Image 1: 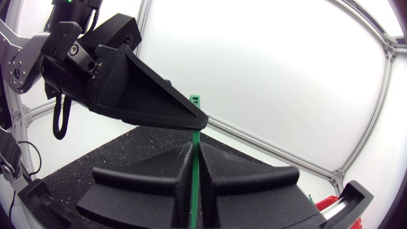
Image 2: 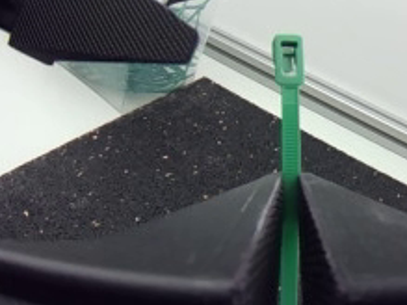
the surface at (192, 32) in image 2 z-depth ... 13.3 cm
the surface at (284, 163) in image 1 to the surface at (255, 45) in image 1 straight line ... 52.4 cm
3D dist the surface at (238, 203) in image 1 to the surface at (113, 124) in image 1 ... 56.8 cm
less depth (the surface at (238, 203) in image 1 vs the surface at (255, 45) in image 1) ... the surface at (238, 203) in image 1
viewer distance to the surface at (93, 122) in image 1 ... 45.8 cm
